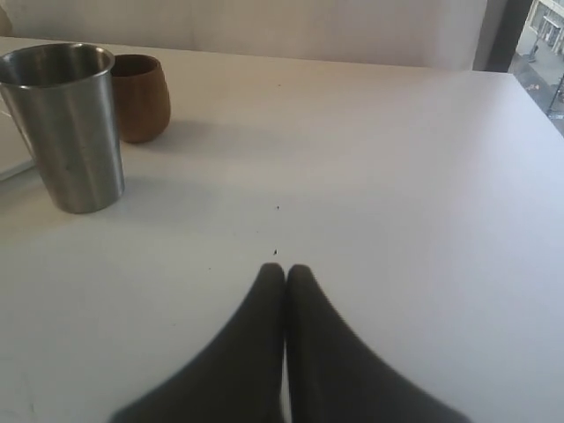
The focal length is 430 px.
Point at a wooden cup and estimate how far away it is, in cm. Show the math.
Position in the image: (140, 95)
Edge pixels: (137, 54), (146, 142)
Span in the image = √((146 − 137)² + (142 − 54)²) = 88 px
True span ≈ 9.2 cm
Depth = focal length × true span ÷ span in the image = 430 × 9.2 ÷ 88 = 45.0 cm
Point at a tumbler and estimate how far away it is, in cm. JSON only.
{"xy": [69, 125], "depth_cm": 31.1}
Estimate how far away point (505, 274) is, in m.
0.326
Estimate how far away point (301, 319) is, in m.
0.088
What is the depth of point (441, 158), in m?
0.461
